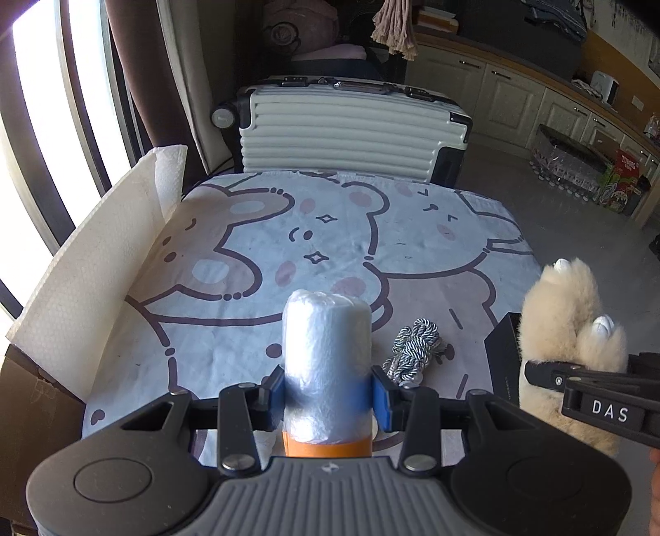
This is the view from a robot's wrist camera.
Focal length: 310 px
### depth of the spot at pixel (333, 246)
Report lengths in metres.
0.487

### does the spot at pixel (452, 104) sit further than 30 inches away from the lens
Nope

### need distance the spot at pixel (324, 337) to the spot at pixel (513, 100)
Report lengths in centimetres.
161.8

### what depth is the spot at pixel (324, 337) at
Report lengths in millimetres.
124

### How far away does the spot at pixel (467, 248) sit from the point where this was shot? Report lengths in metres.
0.509

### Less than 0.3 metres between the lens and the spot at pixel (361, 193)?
Nope

